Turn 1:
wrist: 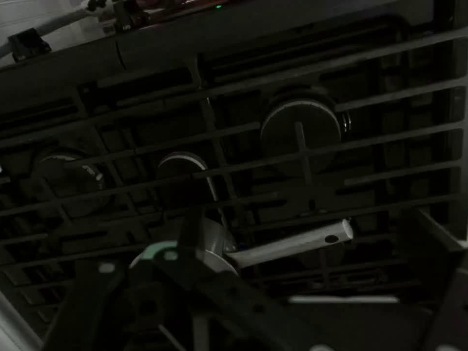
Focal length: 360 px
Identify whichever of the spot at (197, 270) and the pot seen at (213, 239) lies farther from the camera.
the pot seen at (213, 239)
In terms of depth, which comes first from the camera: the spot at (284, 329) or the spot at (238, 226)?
the spot at (284, 329)
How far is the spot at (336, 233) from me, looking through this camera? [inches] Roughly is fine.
~14 in
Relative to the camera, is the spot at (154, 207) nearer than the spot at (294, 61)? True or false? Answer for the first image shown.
false
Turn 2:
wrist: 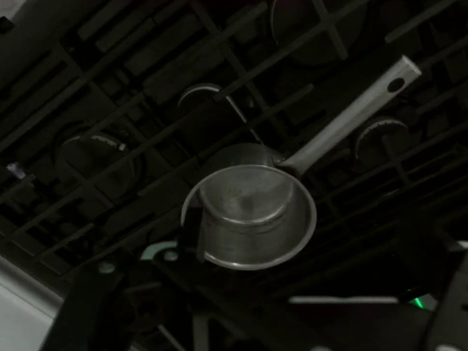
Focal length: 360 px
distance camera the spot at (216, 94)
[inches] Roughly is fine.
~16 in
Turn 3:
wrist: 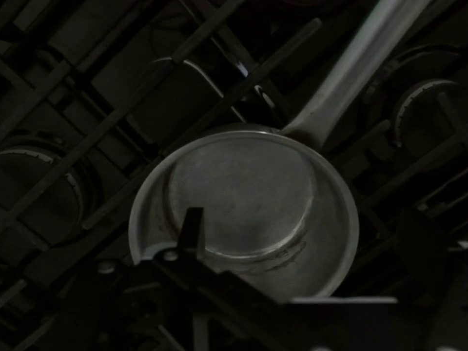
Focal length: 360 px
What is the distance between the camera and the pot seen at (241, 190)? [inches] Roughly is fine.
~12 in
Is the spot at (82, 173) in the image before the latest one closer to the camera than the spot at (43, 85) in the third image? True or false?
false
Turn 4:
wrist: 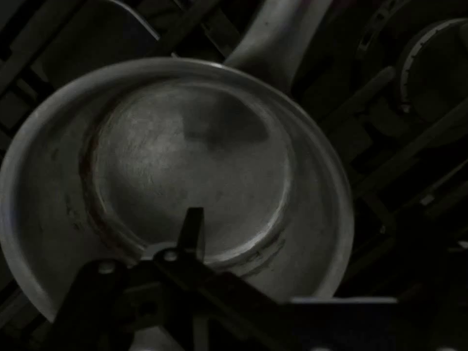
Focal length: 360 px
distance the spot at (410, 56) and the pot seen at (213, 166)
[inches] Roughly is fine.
~6 in
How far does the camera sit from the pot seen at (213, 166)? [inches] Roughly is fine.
~9 in
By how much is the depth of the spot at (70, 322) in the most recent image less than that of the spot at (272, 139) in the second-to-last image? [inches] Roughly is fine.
5 in
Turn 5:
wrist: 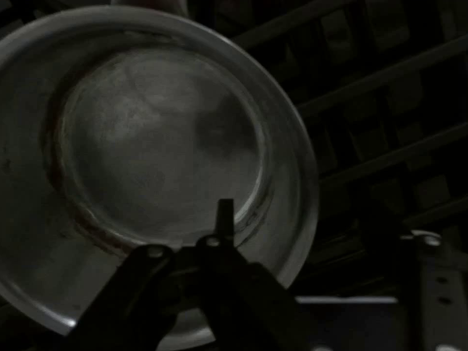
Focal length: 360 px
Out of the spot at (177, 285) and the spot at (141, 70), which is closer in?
the spot at (177, 285)
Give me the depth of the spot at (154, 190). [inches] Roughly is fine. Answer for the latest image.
~9 in
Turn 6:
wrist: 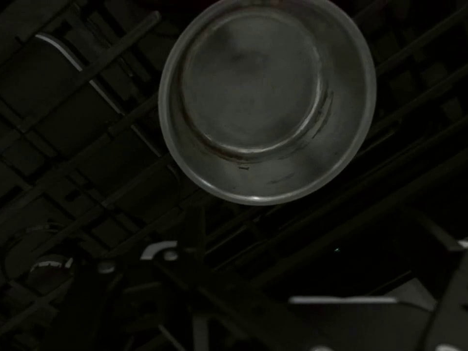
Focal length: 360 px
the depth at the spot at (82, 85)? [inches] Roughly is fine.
~12 in
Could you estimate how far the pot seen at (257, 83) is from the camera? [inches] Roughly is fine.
~13 in
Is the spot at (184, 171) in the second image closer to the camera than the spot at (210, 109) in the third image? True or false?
false
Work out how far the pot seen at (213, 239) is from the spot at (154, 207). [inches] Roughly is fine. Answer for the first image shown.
~5 in
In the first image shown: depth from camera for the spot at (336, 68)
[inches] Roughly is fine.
~16 in
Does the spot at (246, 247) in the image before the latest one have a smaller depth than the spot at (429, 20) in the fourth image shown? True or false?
true
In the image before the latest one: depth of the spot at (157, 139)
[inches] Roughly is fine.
~8 in
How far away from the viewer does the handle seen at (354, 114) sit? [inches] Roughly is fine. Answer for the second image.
~12 in
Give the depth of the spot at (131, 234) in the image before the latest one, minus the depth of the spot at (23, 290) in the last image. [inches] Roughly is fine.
-8 in
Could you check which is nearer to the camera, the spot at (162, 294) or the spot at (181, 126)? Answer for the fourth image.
the spot at (162, 294)
